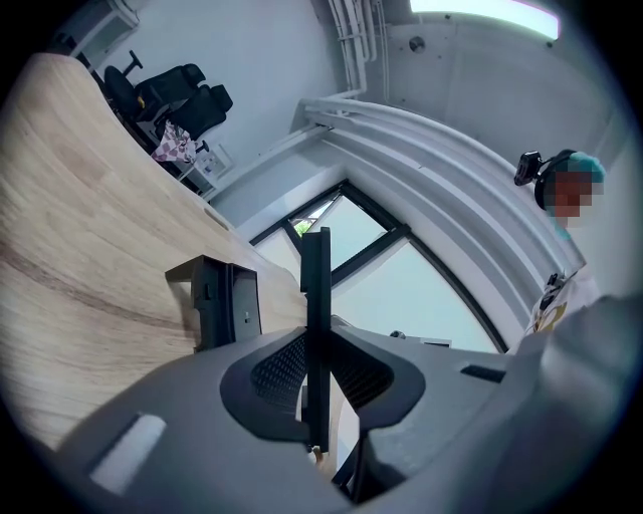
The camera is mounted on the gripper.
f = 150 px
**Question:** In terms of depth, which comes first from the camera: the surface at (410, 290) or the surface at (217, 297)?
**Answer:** The surface at (217, 297).

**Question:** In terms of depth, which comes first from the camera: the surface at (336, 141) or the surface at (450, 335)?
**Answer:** The surface at (450, 335).

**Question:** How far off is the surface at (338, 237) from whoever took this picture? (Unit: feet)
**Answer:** Roughly 5.4 ft.

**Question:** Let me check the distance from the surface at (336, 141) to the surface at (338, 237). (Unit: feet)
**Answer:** Roughly 4.3 ft.

